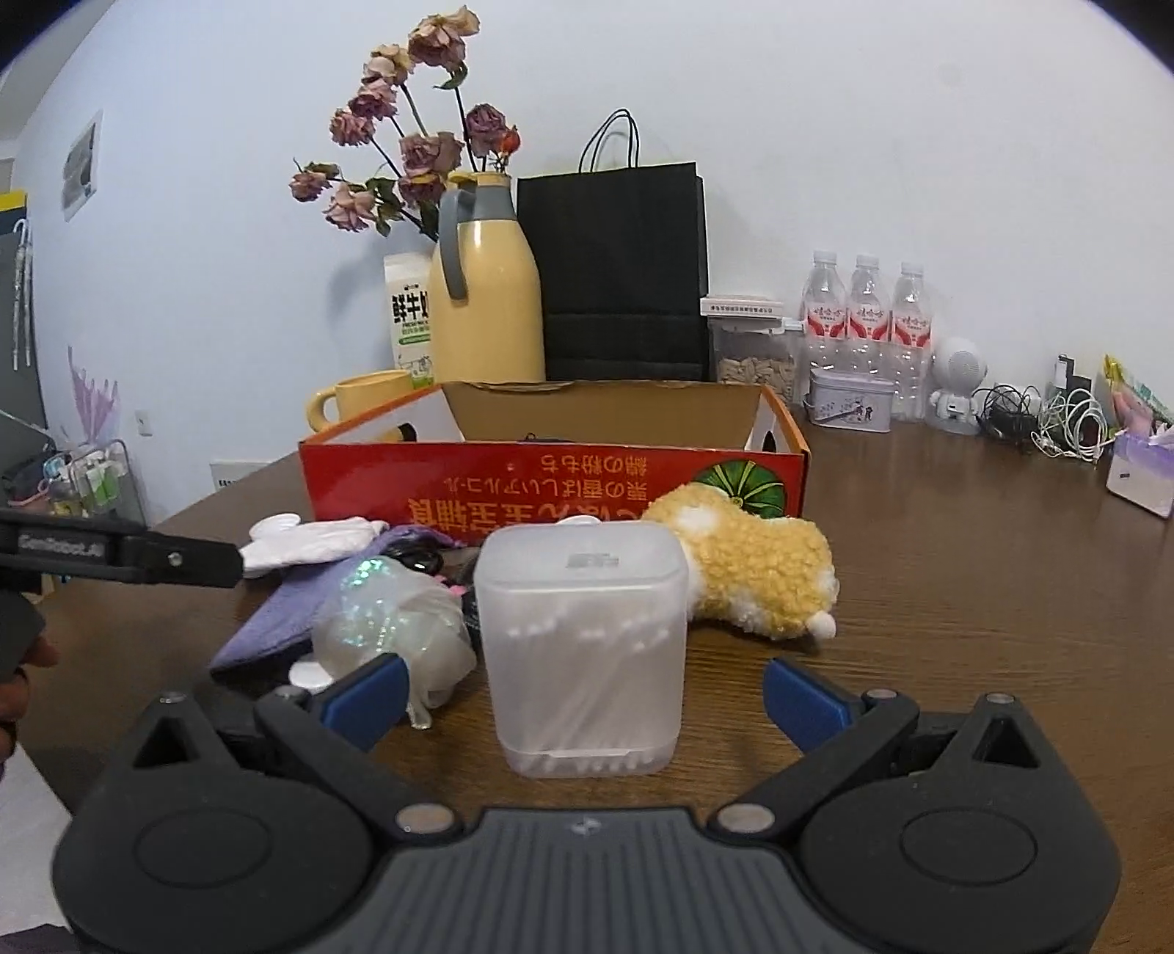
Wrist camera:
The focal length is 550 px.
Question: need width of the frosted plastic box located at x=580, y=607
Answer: 6.2 cm.

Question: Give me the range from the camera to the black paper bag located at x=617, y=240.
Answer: 63.1 cm.

